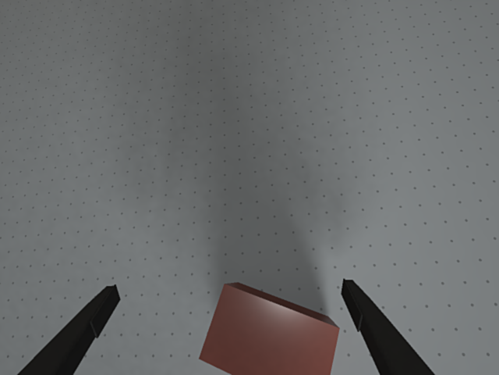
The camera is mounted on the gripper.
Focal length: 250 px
Q: Describe the move, relative to the hand, that would put the fingertips at the block. Give it in centimeters. A rough figure will do. Leave out the unit. Use signs: + is right and down and forward.
A: (+1, +0, -2)
Q: How far are the gripper fingertips from pixel 70,124? Give it in centimeters. A rough figure will do. Leave out the unit.
A: 17
Q: Which is closer, pixel 109,16 or pixel 360,40, to the gripper fingertips?
A: pixel 360,40
